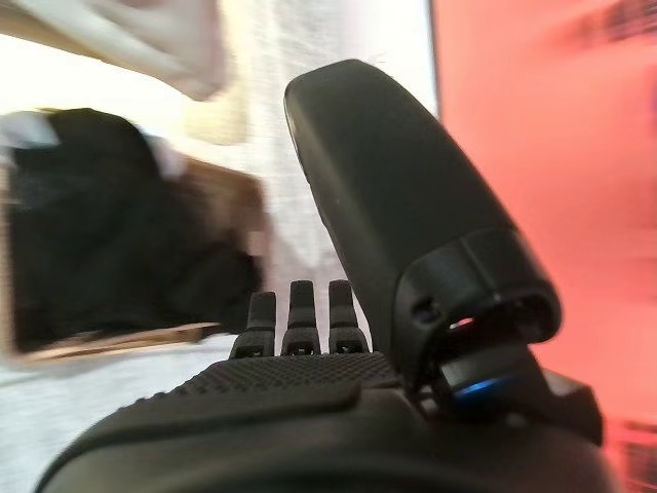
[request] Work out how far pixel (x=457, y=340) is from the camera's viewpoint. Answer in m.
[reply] Close to 0.055 metres.
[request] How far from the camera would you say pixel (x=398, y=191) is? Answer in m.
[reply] 0.064 metres.
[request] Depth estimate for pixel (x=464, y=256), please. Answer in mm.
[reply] The depth is 55 millimetres.
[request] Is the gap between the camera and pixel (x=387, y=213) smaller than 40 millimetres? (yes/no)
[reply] No.
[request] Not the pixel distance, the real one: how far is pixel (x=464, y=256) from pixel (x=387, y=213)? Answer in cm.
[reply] My estimate is 1.6 centimetres.
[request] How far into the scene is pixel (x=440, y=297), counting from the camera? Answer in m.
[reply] It's about 0.053 metres away.
